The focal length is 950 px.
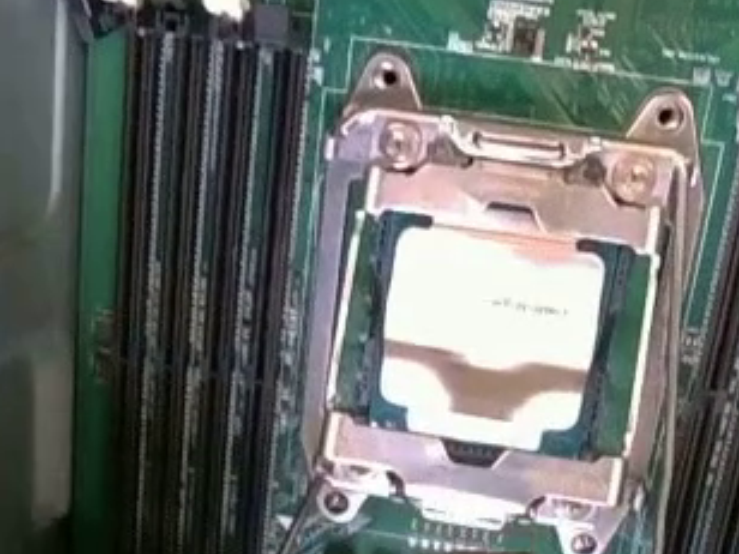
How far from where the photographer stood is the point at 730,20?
0.179 metres

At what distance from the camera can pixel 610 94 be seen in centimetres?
18.6

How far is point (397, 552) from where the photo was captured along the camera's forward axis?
0.705ft

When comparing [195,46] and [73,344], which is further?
[73,344]

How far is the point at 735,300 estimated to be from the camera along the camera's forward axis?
0.188 meters

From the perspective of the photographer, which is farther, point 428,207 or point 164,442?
point 164,442

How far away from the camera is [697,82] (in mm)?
183

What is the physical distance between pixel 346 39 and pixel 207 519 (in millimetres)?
112

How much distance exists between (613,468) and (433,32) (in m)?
0.098

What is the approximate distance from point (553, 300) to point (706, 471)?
0.051 metres

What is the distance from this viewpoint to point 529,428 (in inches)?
7.74

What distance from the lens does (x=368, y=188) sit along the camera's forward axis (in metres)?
0.192

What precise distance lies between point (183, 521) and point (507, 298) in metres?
0.095

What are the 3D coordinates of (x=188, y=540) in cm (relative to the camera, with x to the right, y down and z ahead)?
(-4.2, 6.2, 22.2)

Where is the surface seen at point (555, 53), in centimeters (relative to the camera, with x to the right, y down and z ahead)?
(3.7, -4.4, 18.6)

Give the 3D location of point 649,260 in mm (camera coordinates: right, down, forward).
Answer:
(56, -3, 187)

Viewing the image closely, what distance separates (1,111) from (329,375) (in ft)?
0.275

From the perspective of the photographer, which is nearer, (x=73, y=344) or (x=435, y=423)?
(x=435, y=423)

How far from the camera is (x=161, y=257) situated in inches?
8.23

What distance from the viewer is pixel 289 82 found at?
0.626 ft

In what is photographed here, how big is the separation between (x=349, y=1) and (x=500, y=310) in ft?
0.226
